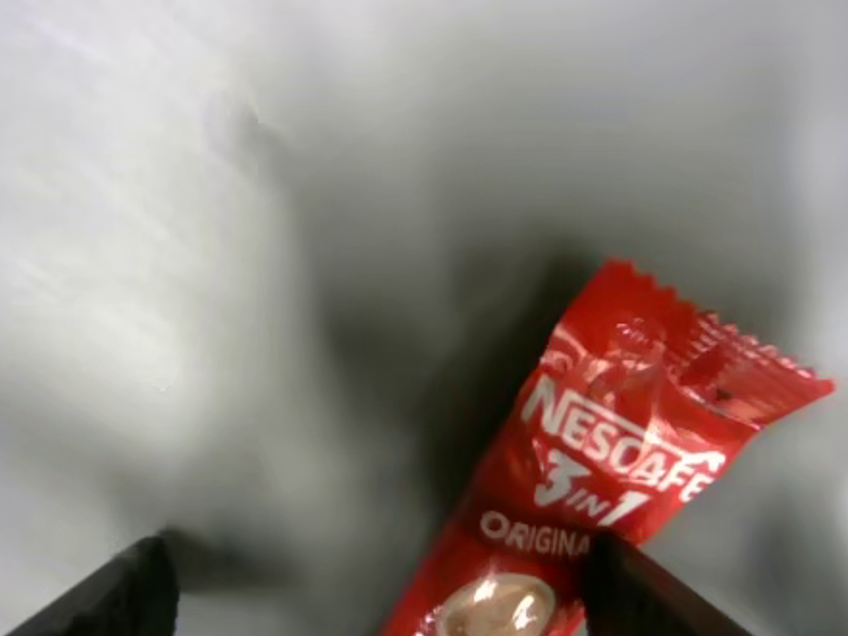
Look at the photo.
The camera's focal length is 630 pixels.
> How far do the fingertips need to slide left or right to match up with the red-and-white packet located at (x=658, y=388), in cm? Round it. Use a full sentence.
In the left-right direction, the red-and-white packet located at (x=658, y=388) is displaced from the claw by 4 centimeters right.
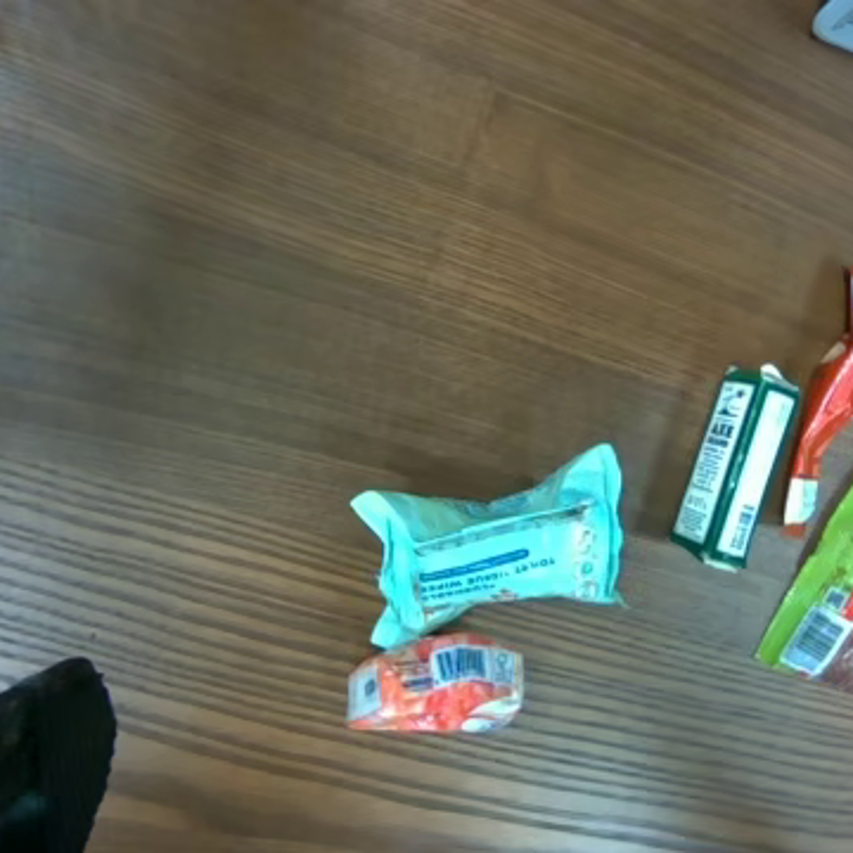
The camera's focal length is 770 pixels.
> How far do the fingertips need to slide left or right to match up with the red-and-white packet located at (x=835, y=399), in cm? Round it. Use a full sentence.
In the left-right direction, the red-and-white packet located at (x=835, y=399) is displaced from the claw by 18 centimeters right.
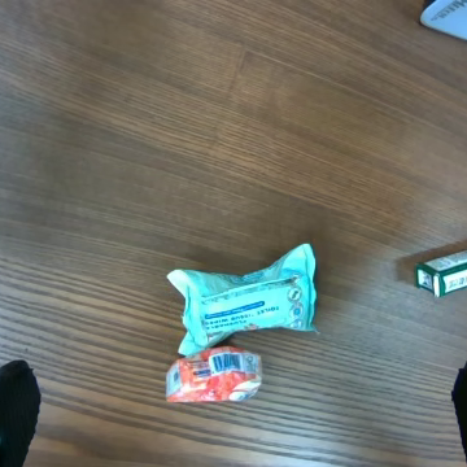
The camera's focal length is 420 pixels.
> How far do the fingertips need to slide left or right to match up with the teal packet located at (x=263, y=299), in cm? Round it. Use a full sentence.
In the left-right direction, the teal packet located at (x=263, y=299) is displaced from the claw by 1 centimeter right.
